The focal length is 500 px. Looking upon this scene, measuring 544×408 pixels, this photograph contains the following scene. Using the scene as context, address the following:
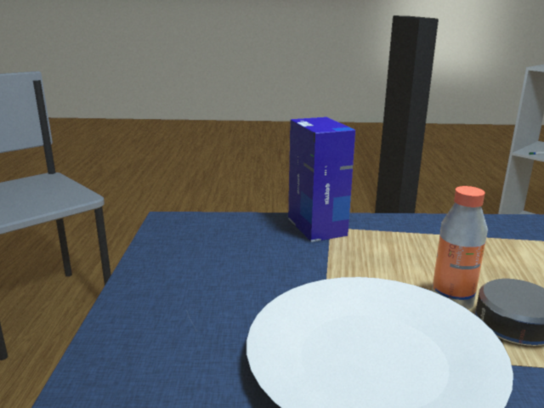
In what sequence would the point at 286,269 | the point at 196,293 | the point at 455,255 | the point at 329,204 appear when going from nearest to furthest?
the point at 455,255 < the point at 196,293 < the point at 286,269 < the point at 329,204

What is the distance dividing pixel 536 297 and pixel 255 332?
302 mm

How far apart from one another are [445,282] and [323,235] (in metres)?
0.214

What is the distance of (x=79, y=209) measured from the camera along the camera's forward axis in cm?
169.8

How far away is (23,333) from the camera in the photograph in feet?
5.902

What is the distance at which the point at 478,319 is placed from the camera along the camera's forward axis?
507 mm

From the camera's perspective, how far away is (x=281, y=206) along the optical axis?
9.604 feet

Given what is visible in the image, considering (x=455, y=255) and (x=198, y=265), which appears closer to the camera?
(x=455, y=255)

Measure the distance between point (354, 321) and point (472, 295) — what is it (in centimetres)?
14.2

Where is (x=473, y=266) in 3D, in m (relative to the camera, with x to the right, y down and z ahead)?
(0.222, 0.069, 0.538)

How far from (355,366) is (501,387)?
127mm

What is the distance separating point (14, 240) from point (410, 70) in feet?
6.613

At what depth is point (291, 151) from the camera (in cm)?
74.8

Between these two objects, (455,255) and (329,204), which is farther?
(329,204)

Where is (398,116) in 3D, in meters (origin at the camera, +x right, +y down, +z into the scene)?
(0.576, -0.397, 2.246)

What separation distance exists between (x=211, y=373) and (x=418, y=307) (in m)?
0.235

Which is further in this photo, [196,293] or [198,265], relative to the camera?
[198,265]

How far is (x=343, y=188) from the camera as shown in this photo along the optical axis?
707 millimetres

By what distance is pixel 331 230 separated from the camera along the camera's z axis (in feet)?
2.381

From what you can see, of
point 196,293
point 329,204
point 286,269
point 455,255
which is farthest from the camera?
point 329,204

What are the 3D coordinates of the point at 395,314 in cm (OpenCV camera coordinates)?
(13.6, 12.2, 54.1)

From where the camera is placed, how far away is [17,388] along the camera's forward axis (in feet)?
5.069

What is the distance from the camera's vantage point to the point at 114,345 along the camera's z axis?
505 mm
